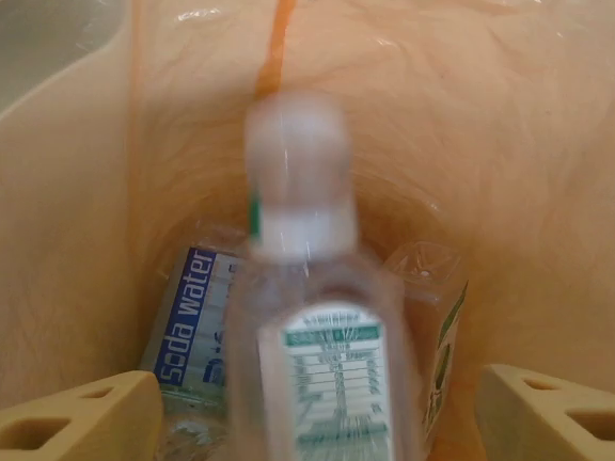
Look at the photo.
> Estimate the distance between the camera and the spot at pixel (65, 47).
5.2 inches
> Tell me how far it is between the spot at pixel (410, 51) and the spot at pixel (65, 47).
5.0 inches
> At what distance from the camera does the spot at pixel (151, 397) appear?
3.6 inches
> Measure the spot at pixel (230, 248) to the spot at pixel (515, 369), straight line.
7.3 inches
